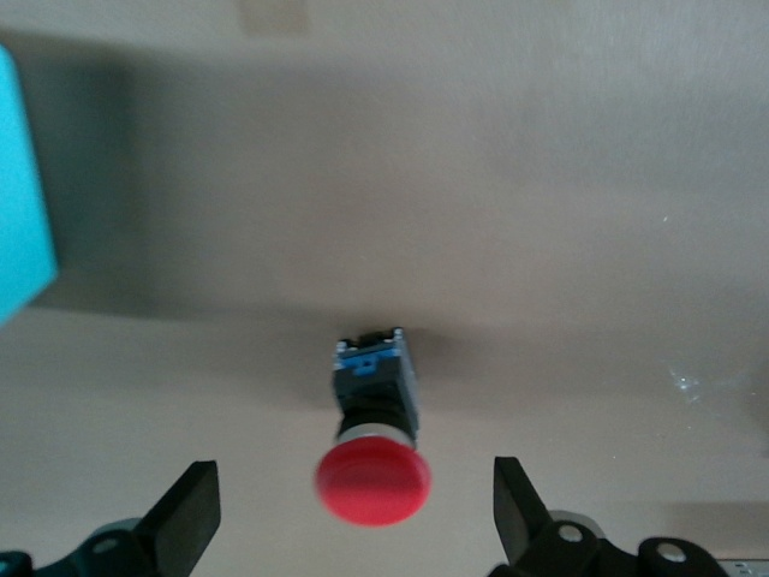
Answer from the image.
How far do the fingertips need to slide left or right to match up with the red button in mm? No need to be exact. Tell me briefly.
Roughly 5 millimeters to the right.
